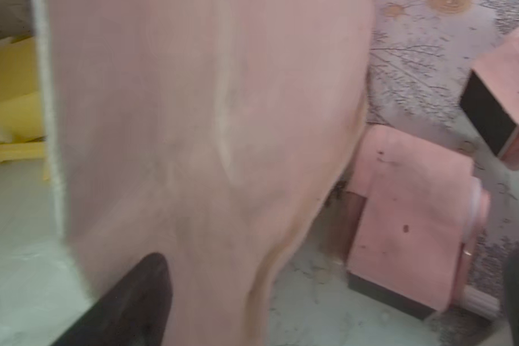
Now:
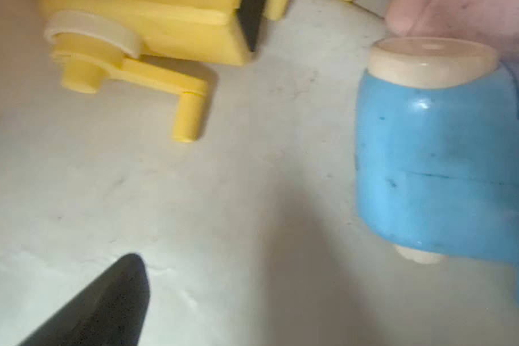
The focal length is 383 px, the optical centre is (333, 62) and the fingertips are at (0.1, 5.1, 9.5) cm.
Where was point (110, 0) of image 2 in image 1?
out of view
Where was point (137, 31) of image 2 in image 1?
[5, 126]
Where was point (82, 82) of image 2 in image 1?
out of view
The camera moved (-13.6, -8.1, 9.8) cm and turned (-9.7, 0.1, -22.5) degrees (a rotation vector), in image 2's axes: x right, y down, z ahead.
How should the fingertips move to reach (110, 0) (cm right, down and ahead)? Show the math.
Same point in image 1: out of view, so can't triangulate
Depth by eye ≈ 14.7 cm
Right of the camera ≈ -8.6 cm
Down from the camera ≈ -2.2 cm
From the fingertips = (right, down, depth) - fingertips = (-8.6, -2.2, 14.7) - (0.1, 5.1, 9.5) = (-8.7, -7.3, 5.2) cm
Between the fingers? no
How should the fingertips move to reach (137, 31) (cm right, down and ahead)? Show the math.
Same point in image 1: (5, 126)
Lens distortion: small
Corrected for the turn = (5, 126) rotated by (9.7, -0.1, 22.5) degrees = (12, -70)
Parallax in x = 12 - 137 = -125 px
Pixels from centre = 12 - 333 = -321 px
Depth = (focal length · move right - pixels from centre · move ahead) / parallax = (383 · (-13.6) - (-321) · 9.8) / (-125) = (-5208.8 - (-3145.8)) / (-125) = -2063 / (-125) = 16.5 cm
Right of the camera = (x - centre x) · depth / focal length = (137 - 333) · 16.5 / 383 = -8.4 cm
Down from the camera = (y - centre y) · depth / focal length = (31 - 62) · 16.5 / 383 = -1.3 cm
From the fingertips = (right, down, depth) - fingertips = (-8.4, -1.3, 16.5) - (0.1, 5.1, 9.5) = (-8.5, -6.4, 7.0) cm
Between the fingers? no
